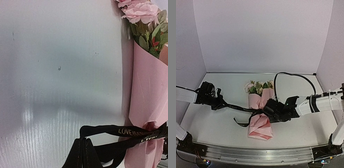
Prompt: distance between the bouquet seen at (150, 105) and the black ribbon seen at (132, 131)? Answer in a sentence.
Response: The segment joining the bouquet seen at (150, 105) and the black ribbon seen at (132, 131) has a length of 5.2 cm.

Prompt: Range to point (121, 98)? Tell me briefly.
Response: Looking through the camera, point (121, 98) is about 21.9 cm away.

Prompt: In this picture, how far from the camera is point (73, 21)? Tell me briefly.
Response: Point (73, 21) is at a depth of 13.7 cm.

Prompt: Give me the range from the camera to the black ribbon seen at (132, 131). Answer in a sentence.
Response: The camera is separated from the black ribbon seen at (132, 131) by 17.2 cm.

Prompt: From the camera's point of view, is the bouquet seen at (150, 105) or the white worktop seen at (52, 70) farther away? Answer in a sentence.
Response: In terms of distance to the camera, between the white worktop seen at (52, 70) and the bouquet seen at (150, 105) the larger belongs to the bouquet.

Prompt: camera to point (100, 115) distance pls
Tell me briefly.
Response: Point (100, 115) has a depth from the camera of 18.2 cm.

